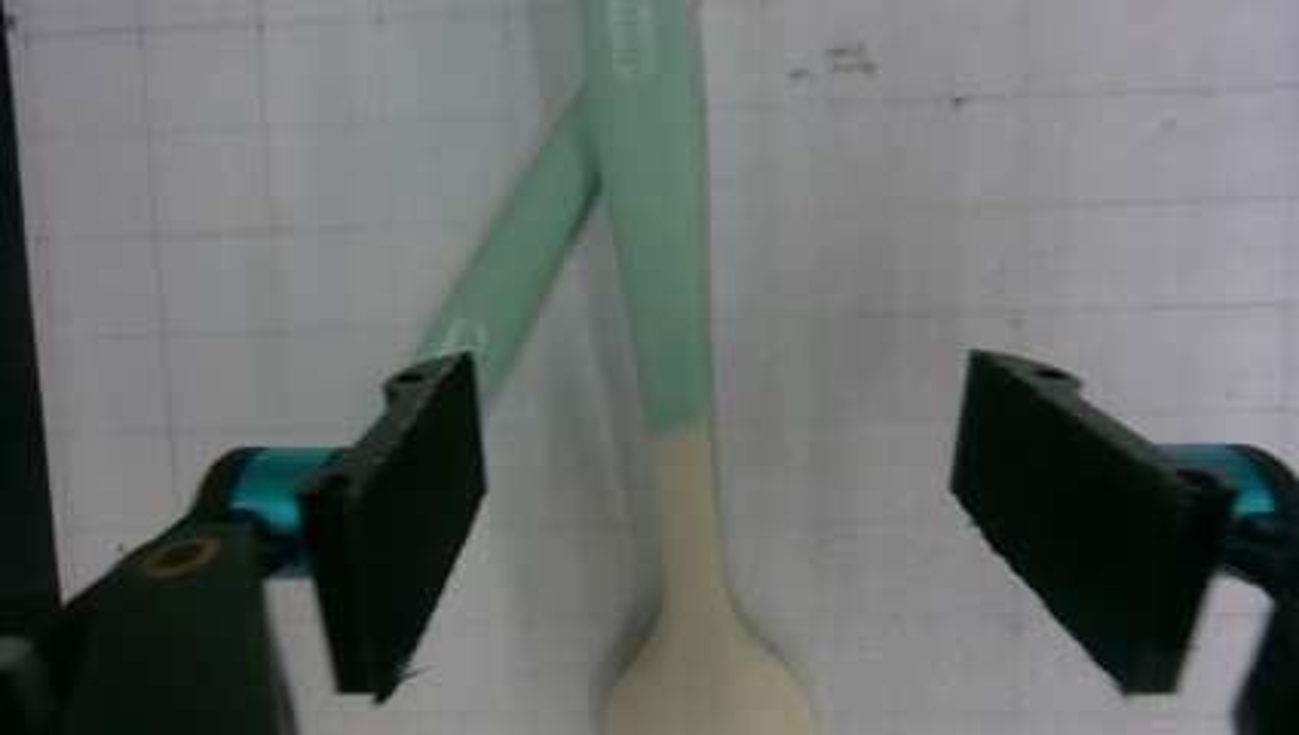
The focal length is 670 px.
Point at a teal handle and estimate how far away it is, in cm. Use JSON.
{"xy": [641, 81], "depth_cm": 11.2}
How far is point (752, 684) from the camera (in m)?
0.130
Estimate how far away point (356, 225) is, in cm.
12.8
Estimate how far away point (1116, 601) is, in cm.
6.6
